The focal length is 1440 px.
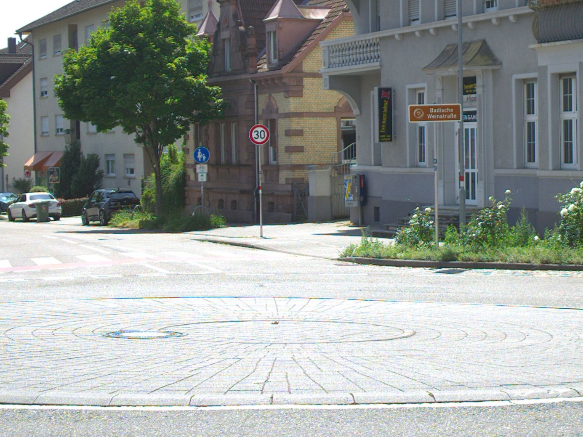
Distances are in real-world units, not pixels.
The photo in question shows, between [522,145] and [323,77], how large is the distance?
17.4 meters

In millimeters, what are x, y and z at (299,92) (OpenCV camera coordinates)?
(294, -4547, 52357)

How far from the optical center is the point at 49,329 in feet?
45.7

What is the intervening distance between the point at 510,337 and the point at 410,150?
93.3 ft

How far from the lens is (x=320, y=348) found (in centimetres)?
1212

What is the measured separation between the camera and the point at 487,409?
8.62 meters

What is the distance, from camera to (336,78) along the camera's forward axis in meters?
45.9

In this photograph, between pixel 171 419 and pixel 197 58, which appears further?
pixel 197 58

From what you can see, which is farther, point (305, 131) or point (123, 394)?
point (305, 131)

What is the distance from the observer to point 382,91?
1794 inches

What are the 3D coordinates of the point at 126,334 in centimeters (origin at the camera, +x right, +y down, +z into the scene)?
(-153, 106, 1337)

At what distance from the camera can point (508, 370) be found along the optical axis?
34.1 ft

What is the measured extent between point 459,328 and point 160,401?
6.03 m

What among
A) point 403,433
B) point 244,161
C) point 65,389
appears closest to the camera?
point 403,433

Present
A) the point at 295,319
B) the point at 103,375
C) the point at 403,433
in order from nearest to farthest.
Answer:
the point at 403,433
the point at 103,375
the point at 295,319

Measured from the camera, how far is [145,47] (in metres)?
54.3

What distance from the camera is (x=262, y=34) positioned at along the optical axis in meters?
54.9

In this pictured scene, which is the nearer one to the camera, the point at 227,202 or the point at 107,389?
the point at 107,389

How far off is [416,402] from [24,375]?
302 centimetres

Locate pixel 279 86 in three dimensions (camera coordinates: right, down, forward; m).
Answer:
(-0.44, -4.92, 53.83)

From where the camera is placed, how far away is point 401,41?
41805mm

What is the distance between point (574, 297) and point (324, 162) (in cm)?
3374

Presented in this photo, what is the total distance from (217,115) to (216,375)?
151 feet
